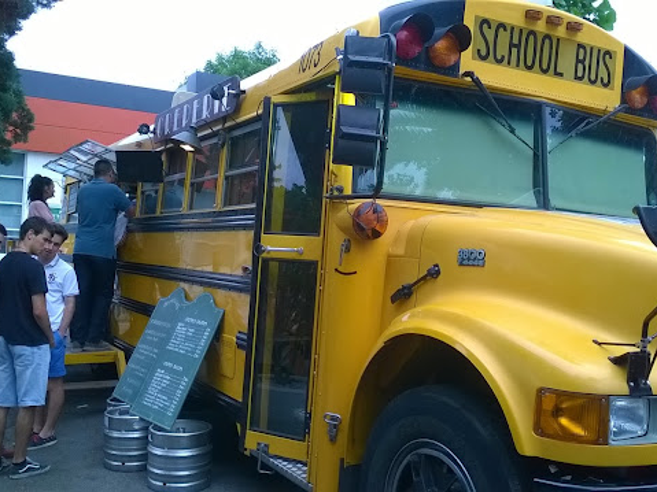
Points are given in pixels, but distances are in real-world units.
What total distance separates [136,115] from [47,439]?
774 inches

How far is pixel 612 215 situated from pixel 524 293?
1.37 metres

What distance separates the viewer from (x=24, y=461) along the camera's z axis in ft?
16.0

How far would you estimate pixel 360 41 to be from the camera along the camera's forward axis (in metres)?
3.06

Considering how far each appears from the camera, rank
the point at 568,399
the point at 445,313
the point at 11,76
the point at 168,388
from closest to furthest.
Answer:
the point at 568,399
the point at 445,313
the point at 168,388
the point at 11,76

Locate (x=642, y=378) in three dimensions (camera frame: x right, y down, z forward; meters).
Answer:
(1.02, 0.43, 2.45)

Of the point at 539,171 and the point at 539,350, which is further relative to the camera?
the point at 539,171

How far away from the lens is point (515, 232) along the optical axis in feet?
10.1

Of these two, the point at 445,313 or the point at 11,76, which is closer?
the point at 445,313

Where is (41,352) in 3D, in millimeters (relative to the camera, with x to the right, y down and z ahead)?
(-1847, 689, 4871)

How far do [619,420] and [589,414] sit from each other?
4.1 inches

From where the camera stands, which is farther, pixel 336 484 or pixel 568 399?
pixel 336 484

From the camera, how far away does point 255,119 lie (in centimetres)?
454

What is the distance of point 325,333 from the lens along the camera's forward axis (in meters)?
3.67

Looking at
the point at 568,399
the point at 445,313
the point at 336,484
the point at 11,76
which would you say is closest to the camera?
the point at 568,399

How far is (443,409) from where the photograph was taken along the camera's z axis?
9.42 ft

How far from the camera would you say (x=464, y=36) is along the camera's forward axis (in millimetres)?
3541

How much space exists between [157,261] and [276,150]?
2355 mm

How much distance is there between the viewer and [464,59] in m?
3.70

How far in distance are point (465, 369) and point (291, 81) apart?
190 cm

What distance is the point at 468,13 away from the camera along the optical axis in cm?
367

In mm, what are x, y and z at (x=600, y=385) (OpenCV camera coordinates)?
(883, 455, 2446)

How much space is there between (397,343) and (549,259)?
0.77 metres
